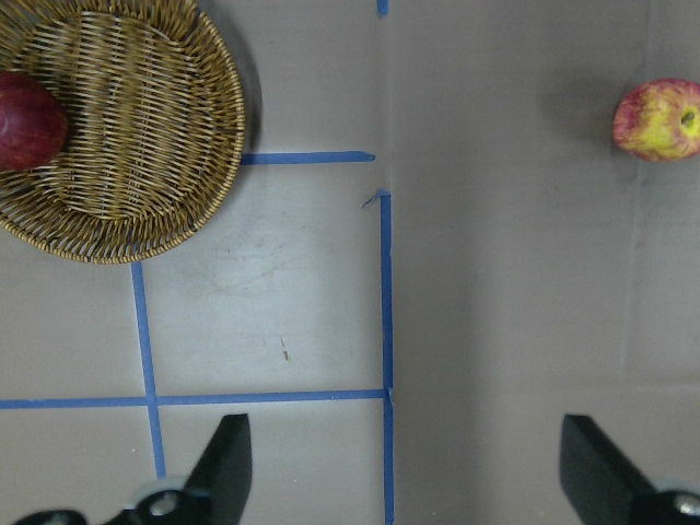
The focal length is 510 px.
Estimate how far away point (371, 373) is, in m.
0.504
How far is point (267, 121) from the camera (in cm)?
45.6
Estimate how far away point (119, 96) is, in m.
0.443
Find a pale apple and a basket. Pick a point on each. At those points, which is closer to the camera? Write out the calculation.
Pale apple: at (657, 119), depth ≈ 40.5 cm
Basket: at (165, 164), depth ≈ 45.5 cm
Comparison: 40.5 < 45.5
Closer: pale apple
